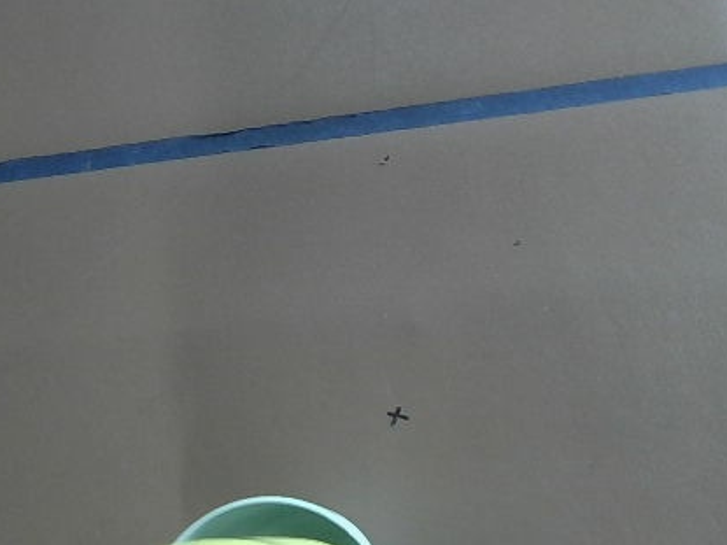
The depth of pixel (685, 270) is 32 cm.
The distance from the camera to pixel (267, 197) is 34 cm.
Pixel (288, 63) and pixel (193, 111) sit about 5 cm from each other.
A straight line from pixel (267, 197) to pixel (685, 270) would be 17 cm long.
